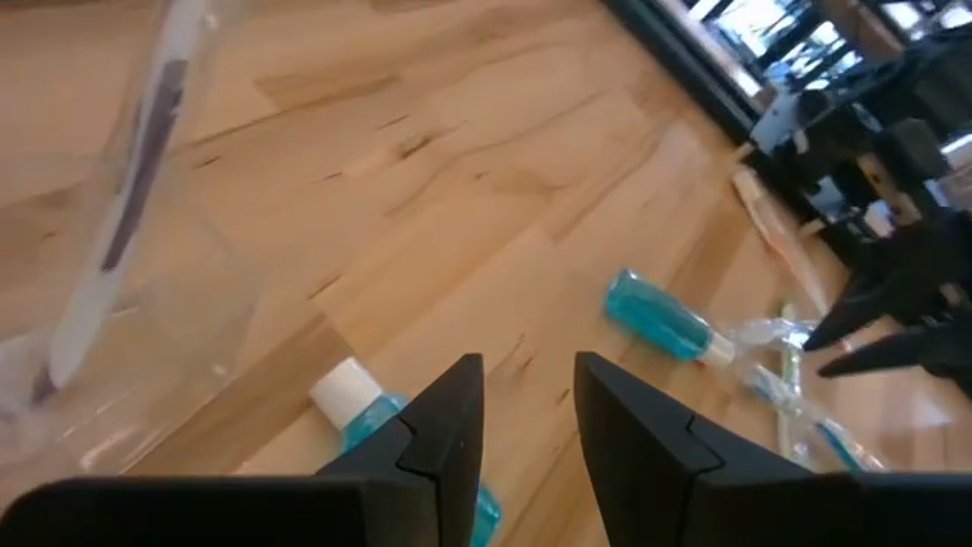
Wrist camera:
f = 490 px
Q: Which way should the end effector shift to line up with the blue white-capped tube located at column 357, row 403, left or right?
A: left
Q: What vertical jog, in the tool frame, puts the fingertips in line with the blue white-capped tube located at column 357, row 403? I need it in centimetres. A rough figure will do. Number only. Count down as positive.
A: 6
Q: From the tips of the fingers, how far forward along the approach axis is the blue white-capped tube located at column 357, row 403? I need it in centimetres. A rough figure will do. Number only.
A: 7
